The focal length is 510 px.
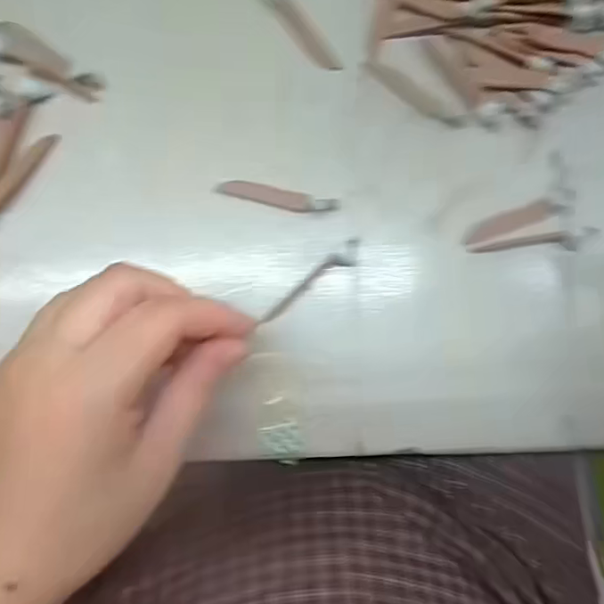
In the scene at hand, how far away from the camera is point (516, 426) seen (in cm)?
25.0

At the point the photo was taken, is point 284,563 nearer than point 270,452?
No

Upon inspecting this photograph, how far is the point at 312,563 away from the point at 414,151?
24.3cm

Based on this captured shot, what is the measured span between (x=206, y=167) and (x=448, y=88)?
0.130 meters

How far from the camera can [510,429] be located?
25.0 cm

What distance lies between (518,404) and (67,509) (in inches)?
8.07

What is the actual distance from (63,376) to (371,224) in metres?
0.156

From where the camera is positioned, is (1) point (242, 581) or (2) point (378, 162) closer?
(2) point (378, 162)

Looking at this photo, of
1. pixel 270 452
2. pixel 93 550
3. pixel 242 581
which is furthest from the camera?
pixel 242 581

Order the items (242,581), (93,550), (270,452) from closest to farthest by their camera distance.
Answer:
(93,550) → (270,452) → (242,581)

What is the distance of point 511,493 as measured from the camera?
383 millimetres

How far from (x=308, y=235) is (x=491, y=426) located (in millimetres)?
130

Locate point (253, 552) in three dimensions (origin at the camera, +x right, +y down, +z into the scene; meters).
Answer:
(-0.030, 0.154, 0.311)

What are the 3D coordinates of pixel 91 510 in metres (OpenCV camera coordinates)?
(-0.069, 0.068, 0.165)

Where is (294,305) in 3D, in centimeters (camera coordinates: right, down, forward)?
(-0.4, 0.2, 24.9)

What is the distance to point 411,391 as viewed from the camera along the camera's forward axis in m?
0.251

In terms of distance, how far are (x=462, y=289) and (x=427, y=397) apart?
57 millimetres

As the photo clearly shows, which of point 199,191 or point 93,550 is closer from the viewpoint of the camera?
point 93,550

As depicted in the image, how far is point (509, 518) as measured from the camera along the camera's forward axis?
37.3 cm

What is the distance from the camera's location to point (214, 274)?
9.76 inches

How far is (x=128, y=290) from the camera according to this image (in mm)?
184

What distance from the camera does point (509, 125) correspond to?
0.852 ft

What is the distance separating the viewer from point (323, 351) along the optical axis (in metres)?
0.250
